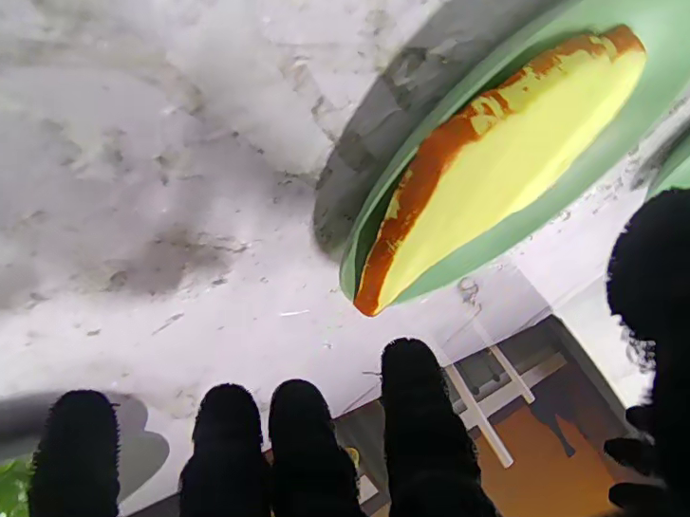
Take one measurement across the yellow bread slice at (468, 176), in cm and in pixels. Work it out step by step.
True size ≈ 12.4 cm
Endpoints: (369, 253), (642, 45)
Apparent size = sqrt((642 - 369)^2 + (253 - 45)^2) = 343 px
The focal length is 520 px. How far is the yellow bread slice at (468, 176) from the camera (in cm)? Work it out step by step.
Distance from the camera = focal length * true size / apparent size = 520 * 12.4 / 343 = 18.8 cm
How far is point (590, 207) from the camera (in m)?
0.421
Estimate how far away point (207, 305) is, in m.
0.211
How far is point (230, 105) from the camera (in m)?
0.132
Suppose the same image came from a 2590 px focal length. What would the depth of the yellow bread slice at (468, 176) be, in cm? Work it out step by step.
Distance from the camera = focal length * true size / apparent size = 2590 * 12.4 / 343 = 93.6 cm
